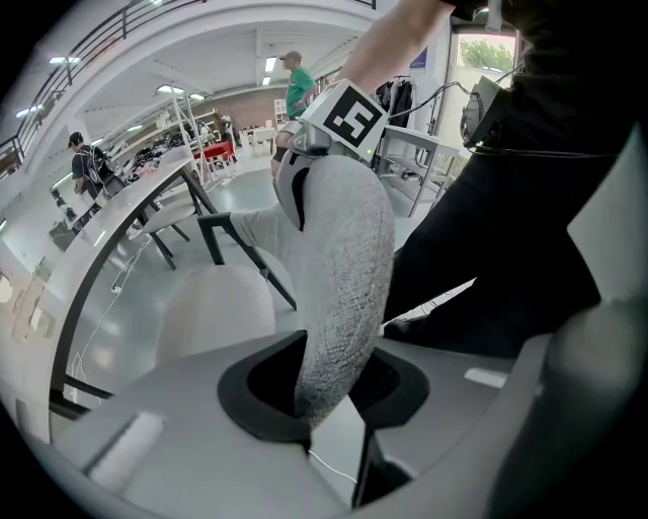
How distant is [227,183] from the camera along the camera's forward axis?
6.733ft

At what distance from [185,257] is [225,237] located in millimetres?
397

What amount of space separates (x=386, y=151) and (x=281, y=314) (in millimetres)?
1924

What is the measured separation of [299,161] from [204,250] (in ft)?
4.378

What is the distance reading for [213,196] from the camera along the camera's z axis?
1.811m

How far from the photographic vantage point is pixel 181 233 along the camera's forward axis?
1.096 meters

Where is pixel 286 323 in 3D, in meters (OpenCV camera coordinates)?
(-0.200, 0.418, 0.872)

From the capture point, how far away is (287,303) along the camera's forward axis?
0.952 metres

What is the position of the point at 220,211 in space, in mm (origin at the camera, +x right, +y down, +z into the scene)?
(-1138, -514, 1541)

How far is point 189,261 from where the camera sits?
1.042 metres

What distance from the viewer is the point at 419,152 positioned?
4.023 ft

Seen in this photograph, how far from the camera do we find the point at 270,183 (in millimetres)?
1953

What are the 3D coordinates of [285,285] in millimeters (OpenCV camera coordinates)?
(-233, 205, 1025)

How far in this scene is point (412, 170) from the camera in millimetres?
1214

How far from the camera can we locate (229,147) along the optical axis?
8.516 feet

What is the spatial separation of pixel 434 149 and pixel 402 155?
77.2 centimetres
